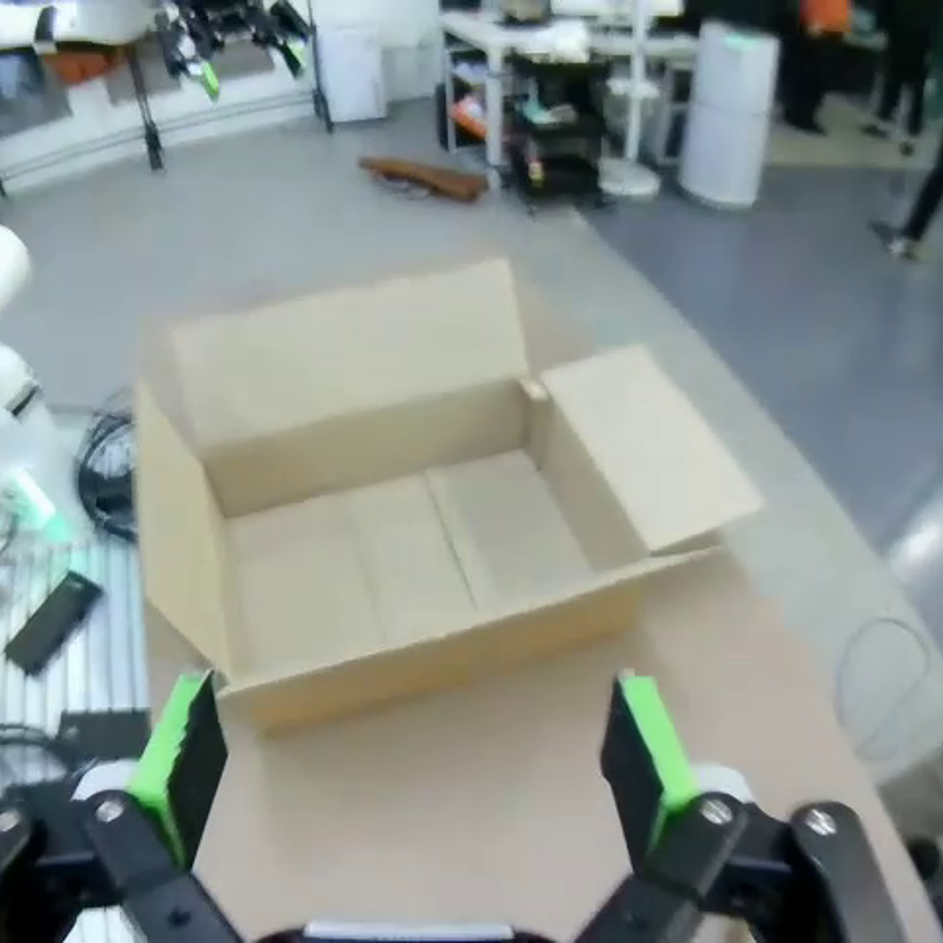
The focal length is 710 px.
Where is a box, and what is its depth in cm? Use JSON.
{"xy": [403, 496], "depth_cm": 75.3}
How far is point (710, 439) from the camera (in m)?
0.609
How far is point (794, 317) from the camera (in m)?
2.275
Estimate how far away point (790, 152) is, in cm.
331.1
